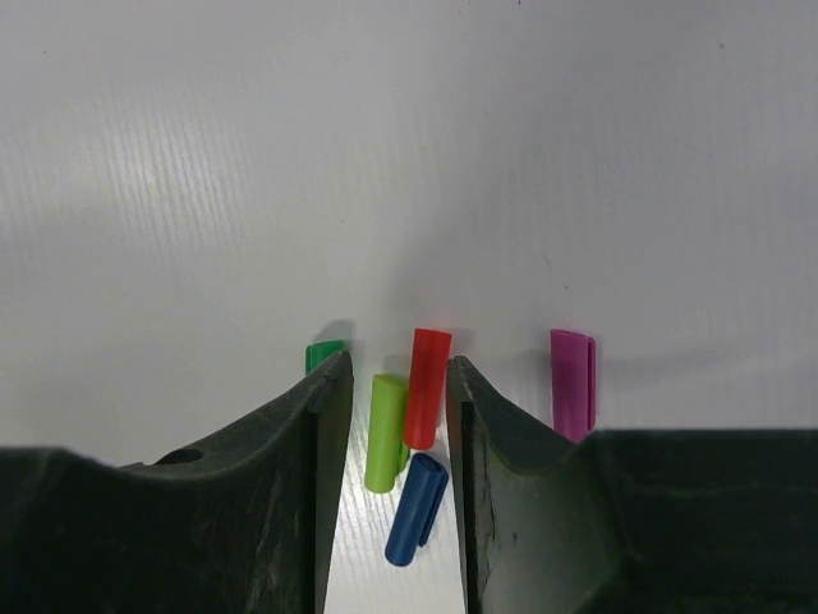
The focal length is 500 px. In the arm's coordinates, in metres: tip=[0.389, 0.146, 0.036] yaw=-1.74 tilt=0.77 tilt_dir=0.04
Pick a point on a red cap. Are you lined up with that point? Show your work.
Red cap: at (430, 351)
Going straight down, the gripper lands at: (418, 348)
Error right in the image ≈ 0.003 m
Error up in the image ≈ 0.000 m
Image right, in the arm's axes = (cos(yaw), sin(yaw)) = (cos(-1.74), sin(-1.74)) = (-0.168, -0.986)
Image up, in the arm's axes = (-sin(yaw), cos(yaw)) = (0.986, -0.168)
Move = error right × image right + error up × image up = 0.003 × (-0.168, -0.986) + 0.000 × (0.986, -0.168) = (-0.001, -0.003) m
Target = tip + move = (0.389, 0.146) + (-0.001, -0.003) = (0.388, 0.143) m
Distance to move = √((-0.001)² + (-0.003)²) = 0.003 m
Lined up (within 0.02 m)? 0.003 < 0.02, so yes
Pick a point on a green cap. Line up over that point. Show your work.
Green cap: at (387, 454)
Going straight down, the gripper lands at: (418, 348)
Error right in the image ≈ -0.012 m
Error up in the image ≈ -0.040 m
Image right, in the arm's axes = (cos(yaw), sin(yaw)) = (cos(-1.74), sin(-1.74)) = (-0.168, -0.986)
Image up, in the arm's axes = (-sin(yaw), cos(yaw)) = (0.986, -0.168)
Move = error right × image right + error up × image up = -0.012 × (-0.168, -0.986) + (-0.040) × (0.986, -0.168) = (-0.037, 0.019) m
Target = tip + move = (0.389, 0.146) + (-0.037, 0.019) = (0.352, 0.165) m
Distance to move = √((-0.037)² + 0.019²) = 0.042 m
Lined up to begin with (within 0.02 m)? 0.042 ≥ 0.02, so no
